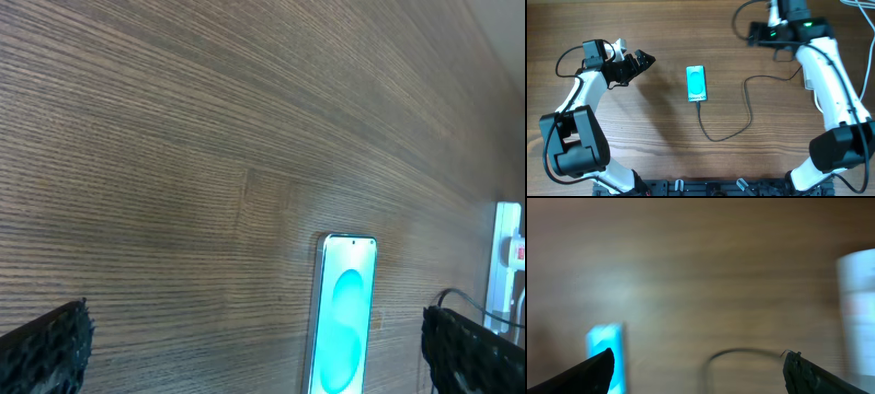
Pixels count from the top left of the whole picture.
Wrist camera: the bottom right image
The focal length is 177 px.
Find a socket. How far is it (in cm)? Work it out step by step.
Position in the image: (856, 307)
Edges: (856, 252), (856, 373)
Size in pixels = 373 - 252 = 121 px
Actual size ≈ 17.7 cm
Depth = focal length * actual size / size in pixels = 177 * 17.7 / 121 = 25.9 cm
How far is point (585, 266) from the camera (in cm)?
36.2
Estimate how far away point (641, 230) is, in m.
0.35
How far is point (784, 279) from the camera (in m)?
0.29
